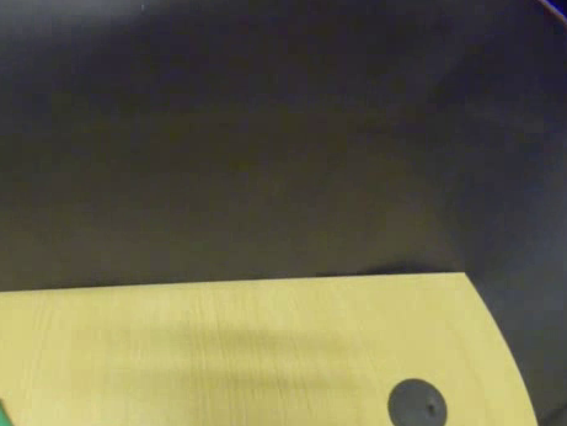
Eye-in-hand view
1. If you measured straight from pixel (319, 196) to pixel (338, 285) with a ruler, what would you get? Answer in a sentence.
They're about 12.6cm apart.
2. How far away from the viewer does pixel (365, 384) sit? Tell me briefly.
27.7cm from the camera.
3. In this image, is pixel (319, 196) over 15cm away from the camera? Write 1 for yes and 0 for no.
1
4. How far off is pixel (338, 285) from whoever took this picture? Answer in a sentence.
That's 36.6cm.
